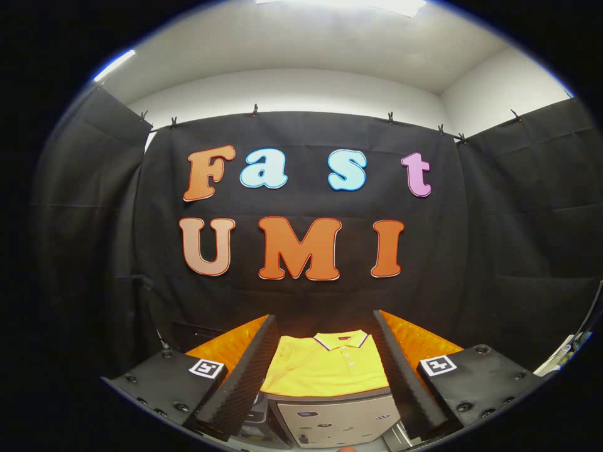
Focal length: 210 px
The z-distance from the camera to the spot at pixel column 298, row 167 is 101.8 cm.
The estimated depth of the spot at pixel column 453, row 107 from the camera is 133.0 cm.
Comparing the spot at pixel column 471, row 115 and the spot at pixel column 473, row 172, the more distant object is the spot at pixel column 471, row 115.
The range from the camera to the spot at pixel column 196, row 171 is 101.9 cm.
The z-distance from the camera to the spot at pixel column 221, row 164 is 102.7 cm.
The spot at pixel column 221, row 164 lies at a distance from the spot at pixel column 196, row 171 of about 15.8 cm.
